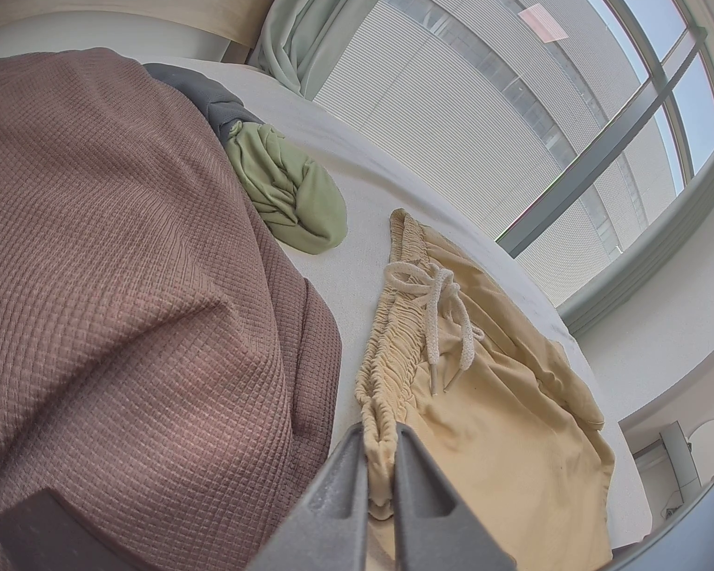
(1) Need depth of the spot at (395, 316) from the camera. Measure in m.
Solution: The estimated depth of the spot at (395, 316) from the camera is 0.147 m.
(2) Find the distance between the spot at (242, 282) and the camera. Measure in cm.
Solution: The z-distance from the camera to the spot at (242, 282) is 9.4 cm.
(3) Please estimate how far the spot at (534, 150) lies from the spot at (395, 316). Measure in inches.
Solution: The estimated distance from the spot at (395, 316) to the spot at (534, 150) is 56.1 in.
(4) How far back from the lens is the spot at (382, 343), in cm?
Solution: The estimated depth of the spot at (382, 343) from the camera is 12.5 cm.
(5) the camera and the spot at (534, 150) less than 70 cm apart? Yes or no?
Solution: no
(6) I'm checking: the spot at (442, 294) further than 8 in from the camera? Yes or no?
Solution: no
